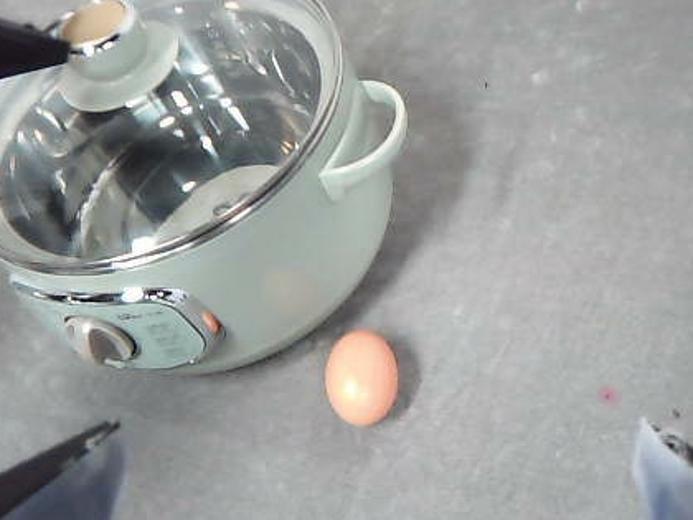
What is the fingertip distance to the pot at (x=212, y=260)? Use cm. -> 27.2 centimeters.
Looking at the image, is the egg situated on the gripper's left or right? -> Left.
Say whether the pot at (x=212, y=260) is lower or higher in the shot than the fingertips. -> Higher.
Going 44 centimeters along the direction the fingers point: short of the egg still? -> Nope.
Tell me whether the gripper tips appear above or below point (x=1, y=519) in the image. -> Above.
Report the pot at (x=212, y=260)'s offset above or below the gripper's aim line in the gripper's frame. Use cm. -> Down: 4.8 centimeters.
